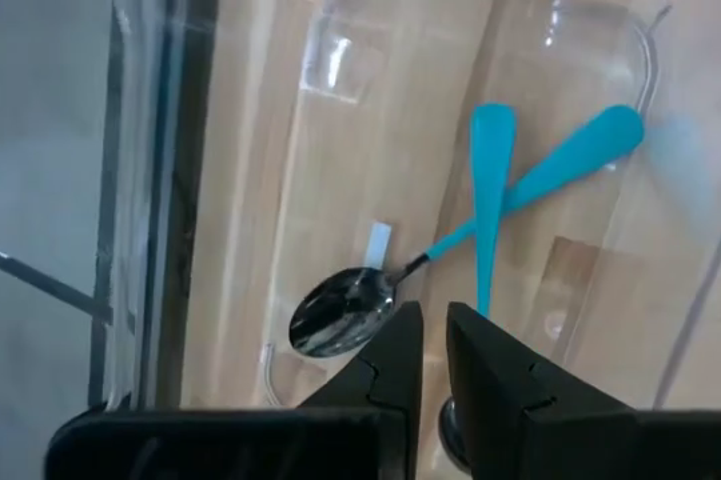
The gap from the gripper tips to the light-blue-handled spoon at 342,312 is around nine centimetres.
